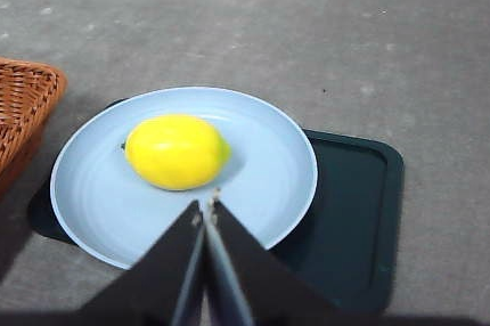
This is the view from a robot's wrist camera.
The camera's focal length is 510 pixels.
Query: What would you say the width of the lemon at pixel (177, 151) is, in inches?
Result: 2.5
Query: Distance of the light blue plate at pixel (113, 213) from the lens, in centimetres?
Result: 37.7
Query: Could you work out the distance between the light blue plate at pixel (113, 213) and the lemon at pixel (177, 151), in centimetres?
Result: 6.9
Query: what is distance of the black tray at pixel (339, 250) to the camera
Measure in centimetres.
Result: 35.0
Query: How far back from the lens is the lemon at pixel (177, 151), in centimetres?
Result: 36.2
